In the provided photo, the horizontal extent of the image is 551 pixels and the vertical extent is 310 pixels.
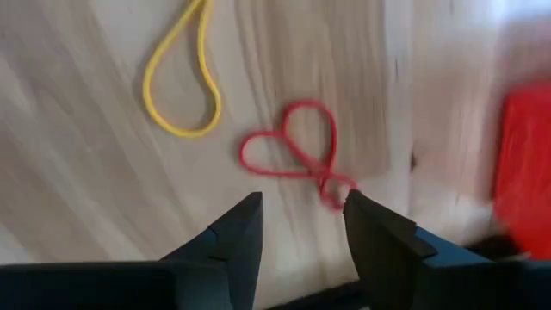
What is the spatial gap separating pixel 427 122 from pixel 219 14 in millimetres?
117

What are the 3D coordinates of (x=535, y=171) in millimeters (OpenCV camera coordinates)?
(131, 9, 143)

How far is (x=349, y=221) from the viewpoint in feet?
0.313

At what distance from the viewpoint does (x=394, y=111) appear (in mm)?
143

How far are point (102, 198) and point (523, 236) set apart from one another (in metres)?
0.235

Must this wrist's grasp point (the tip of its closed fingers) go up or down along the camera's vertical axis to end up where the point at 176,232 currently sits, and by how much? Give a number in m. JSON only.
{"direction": "down", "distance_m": 0.024}

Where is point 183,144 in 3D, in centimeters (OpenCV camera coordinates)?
(-4.5, -0.5, 13.0)

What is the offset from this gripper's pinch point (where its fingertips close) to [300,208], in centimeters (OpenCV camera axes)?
(0.1, 1.3, 5.2)

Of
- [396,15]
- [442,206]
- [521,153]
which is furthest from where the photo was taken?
[442,206]

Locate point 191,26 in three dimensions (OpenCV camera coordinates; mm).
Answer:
(-35, -50, 109)

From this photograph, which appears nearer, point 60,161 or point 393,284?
point 393,284

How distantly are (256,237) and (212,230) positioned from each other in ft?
0.065

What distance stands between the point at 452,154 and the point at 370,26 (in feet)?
0.306

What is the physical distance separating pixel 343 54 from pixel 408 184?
0.297ft

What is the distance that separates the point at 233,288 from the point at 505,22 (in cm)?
16.5

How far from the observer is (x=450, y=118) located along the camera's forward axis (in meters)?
0.151

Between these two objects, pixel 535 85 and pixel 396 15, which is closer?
pixel 396 15

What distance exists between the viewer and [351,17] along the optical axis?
118mm

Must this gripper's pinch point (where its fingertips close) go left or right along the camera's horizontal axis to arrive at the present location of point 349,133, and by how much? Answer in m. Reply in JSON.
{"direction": "right", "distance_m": 0.025}

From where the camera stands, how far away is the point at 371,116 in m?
0.142

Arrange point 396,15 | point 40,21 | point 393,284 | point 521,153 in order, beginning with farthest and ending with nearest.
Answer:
point 521,153 > point 396,15 > point 40,21 > point 393,284

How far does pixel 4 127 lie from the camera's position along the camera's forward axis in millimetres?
113

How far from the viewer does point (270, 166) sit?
14.5cm

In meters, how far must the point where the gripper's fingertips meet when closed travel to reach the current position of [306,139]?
0.041

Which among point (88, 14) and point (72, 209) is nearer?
point (88, 14)

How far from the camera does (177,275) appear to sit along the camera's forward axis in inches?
1.34

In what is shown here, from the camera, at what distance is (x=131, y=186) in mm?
135
